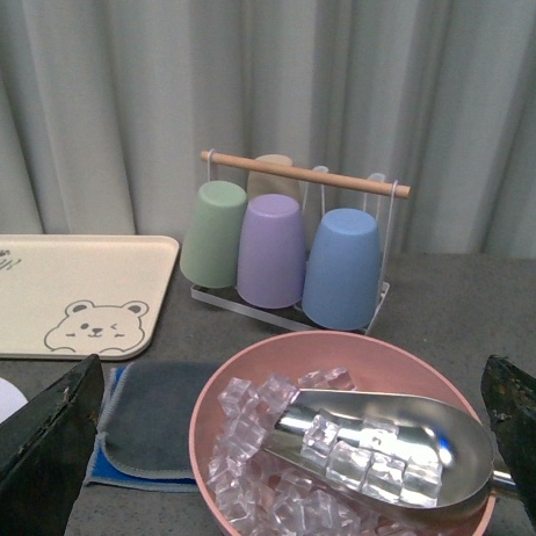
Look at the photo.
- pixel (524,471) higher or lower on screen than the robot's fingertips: Lower.
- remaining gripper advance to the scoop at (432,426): 13.7 centimeters.
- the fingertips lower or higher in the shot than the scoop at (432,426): Higher.
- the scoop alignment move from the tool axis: 11.7 centimeters right, 18.0 centimeters down.
